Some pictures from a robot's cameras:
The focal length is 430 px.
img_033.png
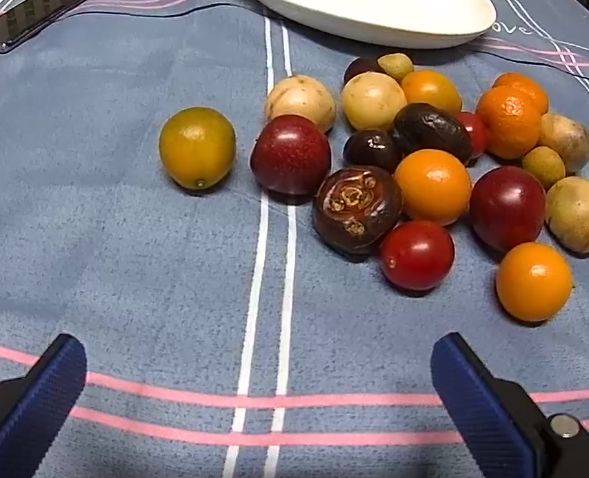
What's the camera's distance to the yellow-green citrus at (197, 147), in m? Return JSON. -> {"value_m": 0.187}
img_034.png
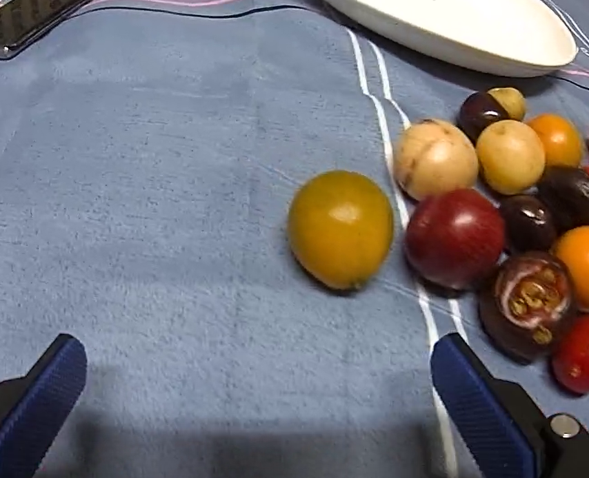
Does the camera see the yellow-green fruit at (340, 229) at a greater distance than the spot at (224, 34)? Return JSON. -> {"value": false}
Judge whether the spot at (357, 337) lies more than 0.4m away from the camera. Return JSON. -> {"value": false}
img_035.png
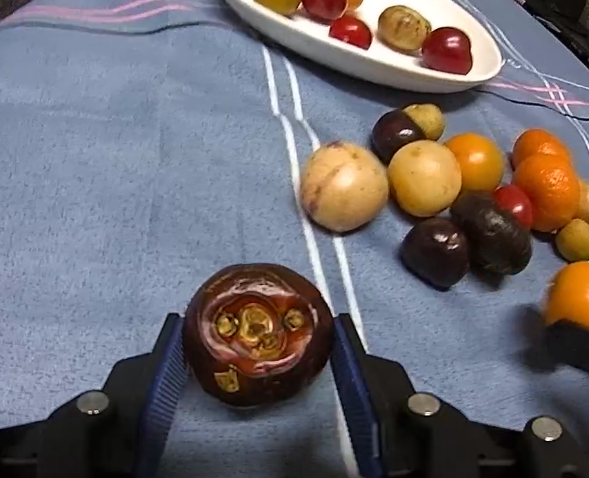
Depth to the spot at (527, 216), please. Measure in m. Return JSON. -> {"value_m": 0.205}
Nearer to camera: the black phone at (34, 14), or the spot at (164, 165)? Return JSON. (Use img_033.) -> {"value": "spot at (164, 165)"}
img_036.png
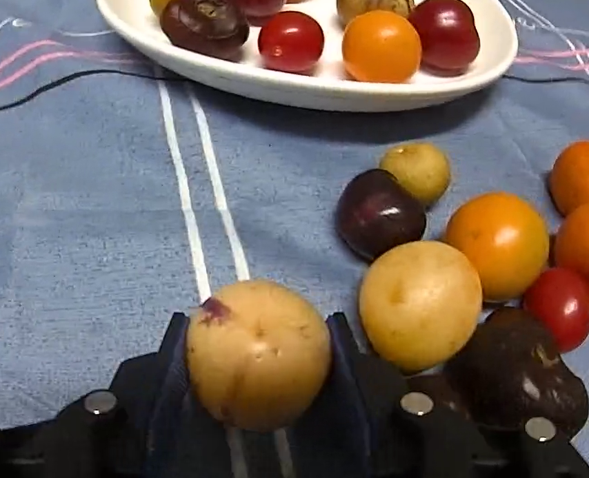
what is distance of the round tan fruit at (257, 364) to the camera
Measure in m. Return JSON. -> {"value_m": 0.097}
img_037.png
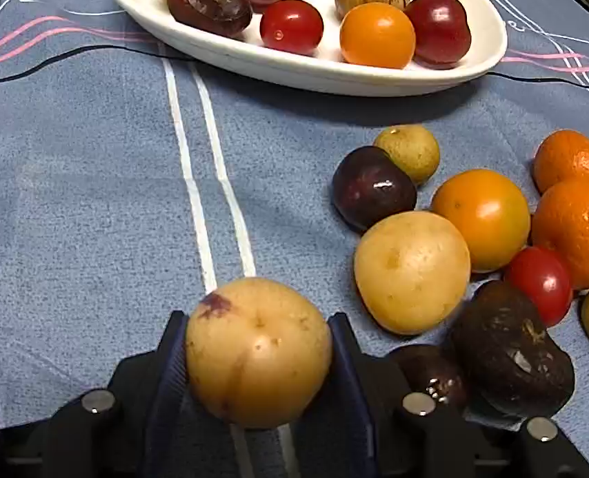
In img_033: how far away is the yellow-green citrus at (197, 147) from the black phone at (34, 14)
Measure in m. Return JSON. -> {"value_m": 0.295}
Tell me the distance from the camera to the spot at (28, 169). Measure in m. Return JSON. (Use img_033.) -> {"value_m": 0.204}
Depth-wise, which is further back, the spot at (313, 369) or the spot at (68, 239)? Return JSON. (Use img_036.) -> {"value": "spot at (68, 239)"}
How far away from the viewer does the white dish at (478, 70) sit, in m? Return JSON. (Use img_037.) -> {"value_m": 0.180}
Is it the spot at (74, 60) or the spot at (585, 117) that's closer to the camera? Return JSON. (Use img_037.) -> {"value": "spot at (74, 60)"}
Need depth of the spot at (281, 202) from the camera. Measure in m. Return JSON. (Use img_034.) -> {"value_m": 0.177}
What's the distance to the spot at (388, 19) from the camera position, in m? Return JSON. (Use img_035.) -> {"value_m": 0.295}
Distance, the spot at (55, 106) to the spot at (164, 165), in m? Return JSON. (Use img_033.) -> {"value_m": 0.118}
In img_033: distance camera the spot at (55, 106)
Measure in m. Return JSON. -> {"value_m": 0.240}
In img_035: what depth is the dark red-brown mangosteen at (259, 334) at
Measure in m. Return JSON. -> {"value_m": 0.109}
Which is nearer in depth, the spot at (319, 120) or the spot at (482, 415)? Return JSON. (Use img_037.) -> {"value": "spot at (482, 415)"}
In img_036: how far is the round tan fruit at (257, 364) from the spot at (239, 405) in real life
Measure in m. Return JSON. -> {"value_m": 0.013}
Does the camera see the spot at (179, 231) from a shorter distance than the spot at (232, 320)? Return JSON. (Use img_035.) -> {"value": false}
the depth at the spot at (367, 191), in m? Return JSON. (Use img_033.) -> {"value_m": 0.186}
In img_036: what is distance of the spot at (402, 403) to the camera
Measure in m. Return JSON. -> {"value_m": 0.080}
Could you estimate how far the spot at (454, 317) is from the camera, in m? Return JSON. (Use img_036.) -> {"value_m": 0.109}
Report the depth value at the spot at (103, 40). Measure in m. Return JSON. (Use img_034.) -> {"value_m": 0.235}
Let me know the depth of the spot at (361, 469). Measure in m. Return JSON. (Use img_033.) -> {"value_m": 0.120}
